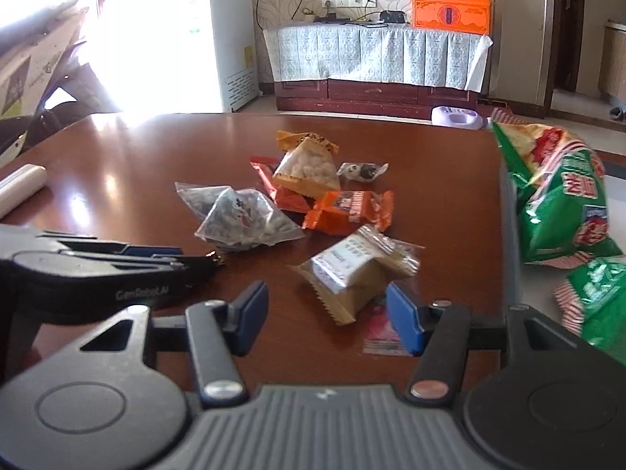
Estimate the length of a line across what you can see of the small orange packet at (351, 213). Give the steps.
True span ≈ 6.5 cm
Opposite edges: (308, 213), (392, 213)
Apparent span = 392 - 308 = 84 px
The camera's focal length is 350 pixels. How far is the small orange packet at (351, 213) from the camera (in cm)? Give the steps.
Depth = focal length · true span / apparent span = 350 · 6.5 / 84 = 27.1 cm
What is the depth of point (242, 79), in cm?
211.8
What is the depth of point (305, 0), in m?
2.077
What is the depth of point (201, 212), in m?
0.271
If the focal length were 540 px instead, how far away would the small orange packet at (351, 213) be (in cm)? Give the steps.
Depth = focal length · true span / apparent span = 540 · 6.5 / 84 = 41.8 cm
